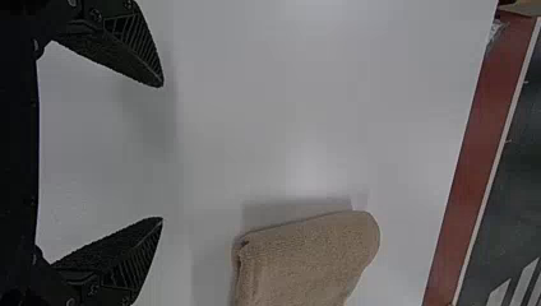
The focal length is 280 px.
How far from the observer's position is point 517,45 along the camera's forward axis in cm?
209.3

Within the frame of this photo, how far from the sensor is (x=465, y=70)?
38.4 cm

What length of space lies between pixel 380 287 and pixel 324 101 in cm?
34.0

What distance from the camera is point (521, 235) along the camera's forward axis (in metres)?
3.40

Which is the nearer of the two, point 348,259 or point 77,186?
point 77,186

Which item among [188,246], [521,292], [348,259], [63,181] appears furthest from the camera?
[521,292]

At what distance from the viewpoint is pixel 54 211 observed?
18.8 cm

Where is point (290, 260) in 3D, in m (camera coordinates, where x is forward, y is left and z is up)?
(0.279, -0.020, -0.110)

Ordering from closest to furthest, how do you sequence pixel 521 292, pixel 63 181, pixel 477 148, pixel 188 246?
pixel 63 181, pixel 188 246, pixel 477 148, pixel 521 292

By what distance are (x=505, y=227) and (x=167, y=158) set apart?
13.165 feet

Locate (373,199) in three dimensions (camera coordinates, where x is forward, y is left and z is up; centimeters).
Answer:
(36.4, -13.5, -6.3)

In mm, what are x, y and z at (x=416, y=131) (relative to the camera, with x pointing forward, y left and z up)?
(368, -195, 27)

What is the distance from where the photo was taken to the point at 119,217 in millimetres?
211

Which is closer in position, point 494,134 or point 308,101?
point 308,101

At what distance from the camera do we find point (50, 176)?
0.596ft

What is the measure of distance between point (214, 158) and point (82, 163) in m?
0.10

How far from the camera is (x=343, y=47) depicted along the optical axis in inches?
10.63

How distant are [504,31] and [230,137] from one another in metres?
2.56

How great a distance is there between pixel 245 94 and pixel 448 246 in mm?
2948

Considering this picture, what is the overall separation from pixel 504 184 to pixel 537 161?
2.222ft

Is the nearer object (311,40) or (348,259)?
(311,40)

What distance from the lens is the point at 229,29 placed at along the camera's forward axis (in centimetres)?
21.2

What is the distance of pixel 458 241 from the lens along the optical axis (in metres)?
2.58
